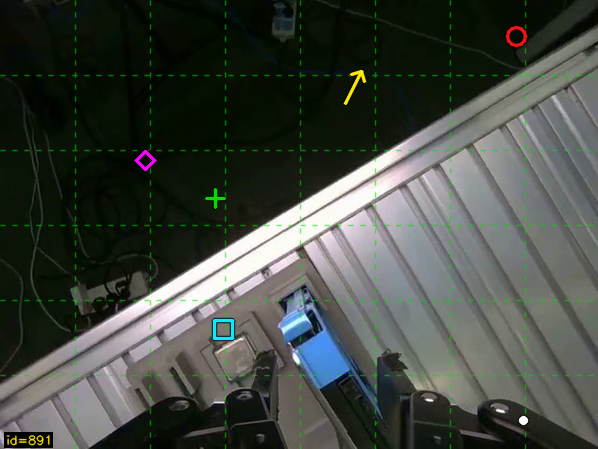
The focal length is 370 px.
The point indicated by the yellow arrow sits 47.3 inches from the camera.
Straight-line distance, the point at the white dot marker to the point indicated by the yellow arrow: 49.1 inches.
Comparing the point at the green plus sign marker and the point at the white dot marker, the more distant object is the point at the green plus sign marker.
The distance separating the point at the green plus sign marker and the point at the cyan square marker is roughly 34.4 inches.
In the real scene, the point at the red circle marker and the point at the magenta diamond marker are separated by 50.9 inches, point to point.
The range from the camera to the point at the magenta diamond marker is 46.2 inches.
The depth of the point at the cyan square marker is 13.7 inches.
